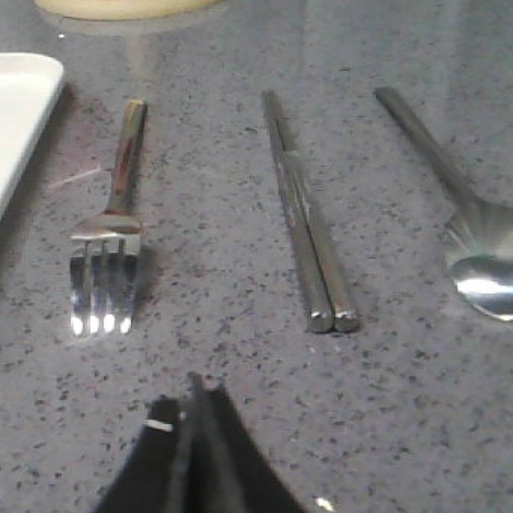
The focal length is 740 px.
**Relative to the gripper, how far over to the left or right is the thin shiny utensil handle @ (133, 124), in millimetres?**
left by 27 mm

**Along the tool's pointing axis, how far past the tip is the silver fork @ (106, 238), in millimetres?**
117 mm

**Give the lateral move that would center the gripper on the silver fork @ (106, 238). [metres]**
left by 0.027 m

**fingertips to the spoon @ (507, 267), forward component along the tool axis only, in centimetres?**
11.5 cm

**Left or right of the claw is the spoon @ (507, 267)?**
right

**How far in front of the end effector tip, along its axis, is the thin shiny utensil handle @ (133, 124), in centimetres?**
25.1 cm

